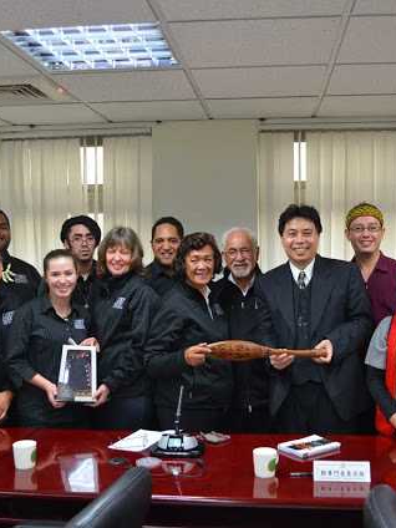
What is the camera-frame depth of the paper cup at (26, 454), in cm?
203.1
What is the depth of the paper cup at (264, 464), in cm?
192.1
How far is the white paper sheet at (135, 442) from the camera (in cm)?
228.5
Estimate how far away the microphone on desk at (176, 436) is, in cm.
214.6
